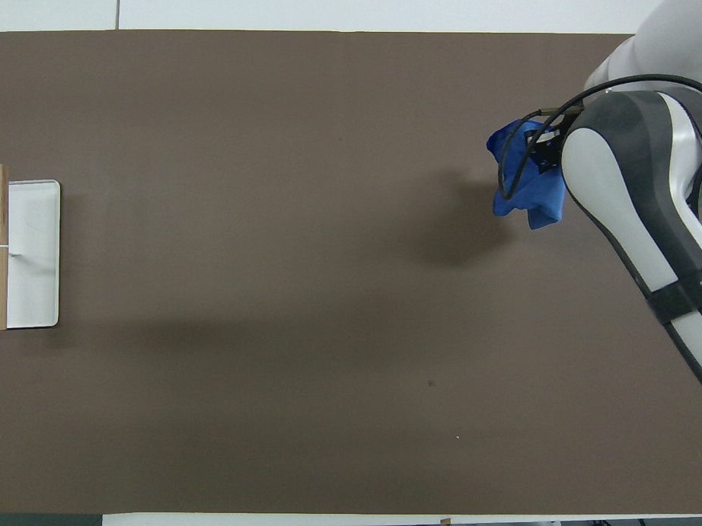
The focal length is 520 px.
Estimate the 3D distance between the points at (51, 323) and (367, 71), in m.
0.67
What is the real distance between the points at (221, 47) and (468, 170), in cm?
46.9
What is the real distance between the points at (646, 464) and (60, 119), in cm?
110.4
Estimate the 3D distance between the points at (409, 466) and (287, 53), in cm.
70.7
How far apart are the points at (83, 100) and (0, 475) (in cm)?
61.5
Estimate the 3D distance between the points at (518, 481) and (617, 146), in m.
0.63
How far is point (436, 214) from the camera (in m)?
0.87
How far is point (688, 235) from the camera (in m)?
0.35
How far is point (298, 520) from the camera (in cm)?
81.1
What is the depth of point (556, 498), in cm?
81.3
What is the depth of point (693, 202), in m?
0.37
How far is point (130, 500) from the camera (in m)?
0.81
